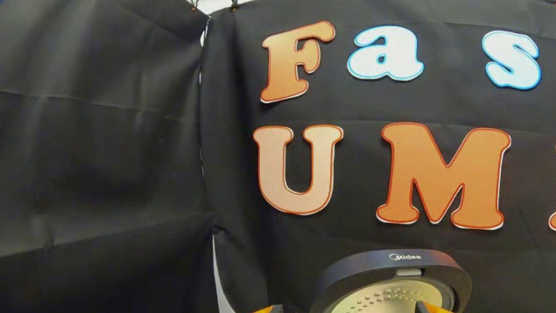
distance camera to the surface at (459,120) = 66.4 cm
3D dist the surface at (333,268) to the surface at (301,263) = 61.3 cm
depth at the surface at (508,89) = 60.1 cm
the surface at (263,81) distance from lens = 97.2 cm
